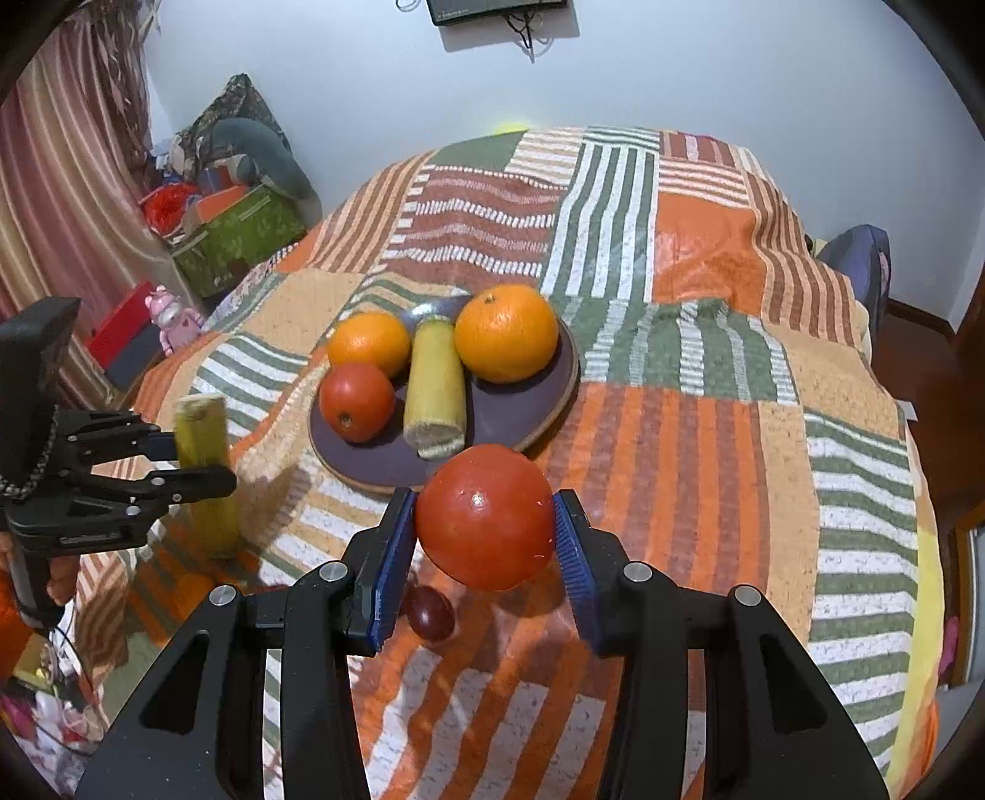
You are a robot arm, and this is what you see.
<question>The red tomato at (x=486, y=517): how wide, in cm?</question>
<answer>4.3 centimeters.</answer>
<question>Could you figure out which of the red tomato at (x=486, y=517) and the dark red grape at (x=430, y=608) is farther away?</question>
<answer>The dark red grape.</answer>
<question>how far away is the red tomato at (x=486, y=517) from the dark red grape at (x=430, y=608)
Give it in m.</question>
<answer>0.084 meters.</answer>
